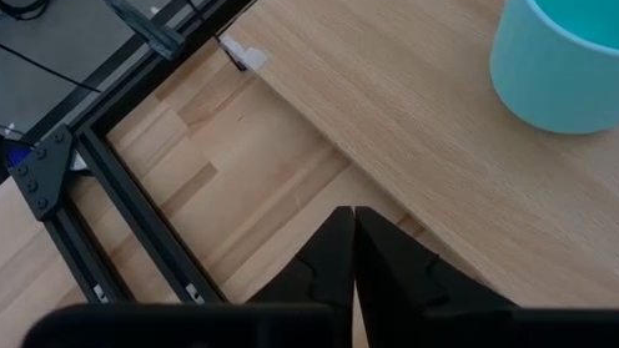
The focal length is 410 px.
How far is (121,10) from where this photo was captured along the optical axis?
34.1 cm

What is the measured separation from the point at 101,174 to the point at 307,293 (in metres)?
0.31

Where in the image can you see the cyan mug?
[597, 44]

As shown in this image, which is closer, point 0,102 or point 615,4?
point 615,4

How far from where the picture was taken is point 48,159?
1.088 ft

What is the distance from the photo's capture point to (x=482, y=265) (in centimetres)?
21.8

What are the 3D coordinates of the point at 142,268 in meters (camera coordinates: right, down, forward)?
(-0.125, 0.071, 0.307)

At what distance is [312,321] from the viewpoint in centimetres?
3.5

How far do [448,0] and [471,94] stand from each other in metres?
0.07

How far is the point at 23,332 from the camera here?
0.32 meters

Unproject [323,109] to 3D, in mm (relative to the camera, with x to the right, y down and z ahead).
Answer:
(10, -43, 266)

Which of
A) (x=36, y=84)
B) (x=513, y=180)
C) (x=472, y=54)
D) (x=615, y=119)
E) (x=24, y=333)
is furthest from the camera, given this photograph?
(x=36, y=84)

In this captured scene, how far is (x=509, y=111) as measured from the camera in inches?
9.35

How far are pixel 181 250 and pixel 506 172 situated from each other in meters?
0.22

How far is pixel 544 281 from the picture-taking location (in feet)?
0.68

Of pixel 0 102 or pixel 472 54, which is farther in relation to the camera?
pixel 0 102

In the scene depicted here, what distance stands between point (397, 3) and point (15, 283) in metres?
0.37

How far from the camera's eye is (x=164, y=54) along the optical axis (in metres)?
0.34
